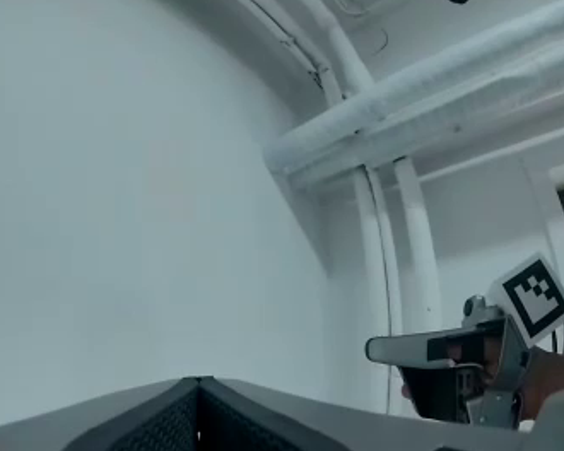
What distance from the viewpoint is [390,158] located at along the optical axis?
115.8cm

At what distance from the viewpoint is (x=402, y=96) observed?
0.926 meters

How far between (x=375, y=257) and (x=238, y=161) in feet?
2.200

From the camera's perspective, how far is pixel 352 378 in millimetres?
1183

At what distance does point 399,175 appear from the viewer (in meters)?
1.168

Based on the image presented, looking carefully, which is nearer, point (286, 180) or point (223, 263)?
point (223, 263)

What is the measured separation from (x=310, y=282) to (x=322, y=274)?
0.437ft

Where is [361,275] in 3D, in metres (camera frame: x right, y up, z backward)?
(0.408, -0.248, -1.338)

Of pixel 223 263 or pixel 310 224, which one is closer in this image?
pixel 223 263

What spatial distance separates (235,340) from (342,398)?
30.86 inches

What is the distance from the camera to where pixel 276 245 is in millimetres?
1068

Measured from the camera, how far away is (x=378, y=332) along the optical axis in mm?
978

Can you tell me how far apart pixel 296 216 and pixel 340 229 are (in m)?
0.323

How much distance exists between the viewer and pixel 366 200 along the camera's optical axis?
46.42 inches

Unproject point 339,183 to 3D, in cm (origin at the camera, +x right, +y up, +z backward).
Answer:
(30.9, 22.3, -143.6)

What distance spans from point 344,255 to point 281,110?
89.2 cm

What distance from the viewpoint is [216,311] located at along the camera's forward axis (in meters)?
0.730

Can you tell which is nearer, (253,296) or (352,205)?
(253,296)

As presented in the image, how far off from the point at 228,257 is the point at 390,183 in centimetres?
90.4

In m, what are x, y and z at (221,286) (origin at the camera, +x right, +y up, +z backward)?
(-0.183, -0.190, -0.774)

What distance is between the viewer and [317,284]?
4.122 ft
